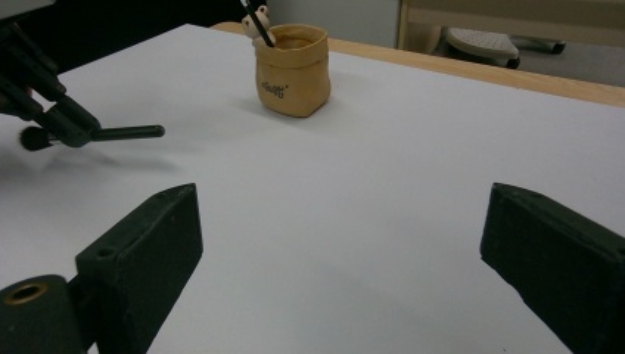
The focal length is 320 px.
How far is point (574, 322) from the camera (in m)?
0.069
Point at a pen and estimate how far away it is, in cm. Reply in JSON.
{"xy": [128, 133], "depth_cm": 29.6}
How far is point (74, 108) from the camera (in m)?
0.300
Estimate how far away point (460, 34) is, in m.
1.764
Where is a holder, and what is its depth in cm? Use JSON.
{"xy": [292, 70], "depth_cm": 31.7}
